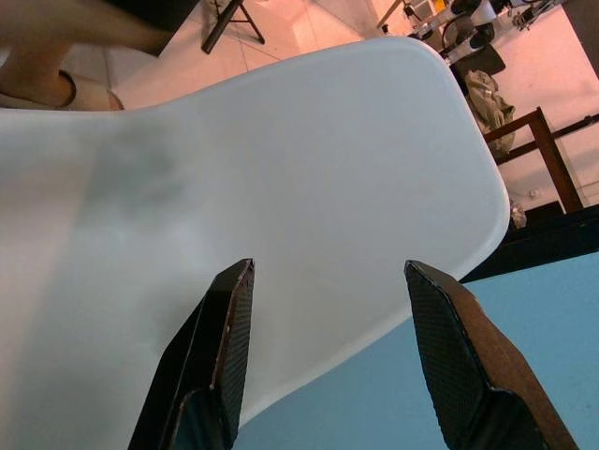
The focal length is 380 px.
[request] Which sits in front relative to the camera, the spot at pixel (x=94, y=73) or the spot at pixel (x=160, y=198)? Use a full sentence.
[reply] Depth-wise, of the spot at pixel (x=94, y=73) and the spot at pixel (x=160, y=198), the nearer is the spot at pixel (x=160, y=198).
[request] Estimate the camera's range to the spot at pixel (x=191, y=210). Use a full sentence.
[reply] Relative to the camera, the spot at pixel (x=191, y=210) sits at a depth of 17.3 inches.
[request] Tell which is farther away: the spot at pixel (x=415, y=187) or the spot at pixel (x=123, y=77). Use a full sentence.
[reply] Between the spot at pixel (x=415, y=187) and the spot at pixel (x=123, y=77), the more distant from the lens is the spot at pixel (x=123, y=77).
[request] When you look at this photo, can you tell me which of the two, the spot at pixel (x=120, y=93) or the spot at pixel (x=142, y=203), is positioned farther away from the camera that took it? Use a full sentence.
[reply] Between the spot at pixel (x=120, y=93) and the spot at pixel (x=142, y=203), the one lying at greater depth is the spot at pixel (x=120, y=93).
